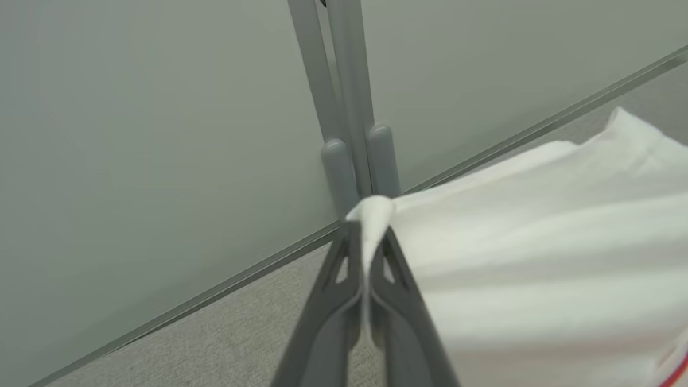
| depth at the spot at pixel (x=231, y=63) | 43.4 cm |
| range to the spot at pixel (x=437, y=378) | 6.2 cm |
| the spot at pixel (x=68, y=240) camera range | 45.9 cm |
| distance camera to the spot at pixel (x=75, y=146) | 40.7 cm |
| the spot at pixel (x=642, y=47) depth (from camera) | 75.9 cm |
